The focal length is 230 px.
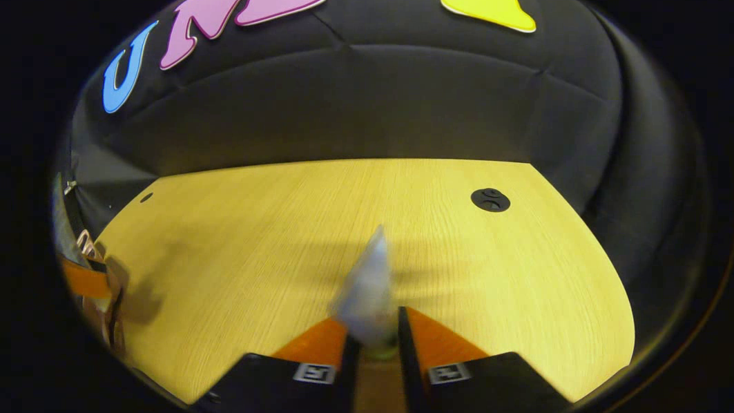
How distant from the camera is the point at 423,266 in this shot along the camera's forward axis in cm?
19.4

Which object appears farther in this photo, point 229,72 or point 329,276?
point 229,72

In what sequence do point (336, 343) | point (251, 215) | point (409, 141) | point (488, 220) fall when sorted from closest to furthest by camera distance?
point (336, 343), point (488, 220), point (251, 215), point (409, 141)

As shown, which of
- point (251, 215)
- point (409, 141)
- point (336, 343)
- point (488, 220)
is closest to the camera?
point (336, 343)

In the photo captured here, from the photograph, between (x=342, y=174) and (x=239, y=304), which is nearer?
(x=239, y=304)

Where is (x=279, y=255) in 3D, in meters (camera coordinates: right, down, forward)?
(-0.095, 0.059, 0.219)

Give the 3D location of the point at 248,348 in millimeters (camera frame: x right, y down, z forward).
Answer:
(-102, 133, 127)

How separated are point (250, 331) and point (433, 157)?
38.4 cm

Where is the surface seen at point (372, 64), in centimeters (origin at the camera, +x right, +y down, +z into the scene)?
(0.5, -22.3, 24.5)

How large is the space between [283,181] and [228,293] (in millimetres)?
228

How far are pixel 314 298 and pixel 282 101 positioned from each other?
1.044 feet

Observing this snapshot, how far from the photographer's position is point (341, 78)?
0.265m

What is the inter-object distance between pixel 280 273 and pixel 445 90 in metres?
0.340

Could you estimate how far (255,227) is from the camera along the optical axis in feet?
0.848

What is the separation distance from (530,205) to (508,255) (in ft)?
0.396

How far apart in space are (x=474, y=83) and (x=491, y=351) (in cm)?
36.6

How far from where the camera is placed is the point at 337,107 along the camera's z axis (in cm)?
30.3

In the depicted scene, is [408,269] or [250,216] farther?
[250,216]

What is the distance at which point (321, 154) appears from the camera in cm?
38.2

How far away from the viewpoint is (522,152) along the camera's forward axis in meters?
0.322

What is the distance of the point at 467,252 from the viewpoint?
0.661 feet

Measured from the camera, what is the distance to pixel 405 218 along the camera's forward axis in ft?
0.831

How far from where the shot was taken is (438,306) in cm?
15.6
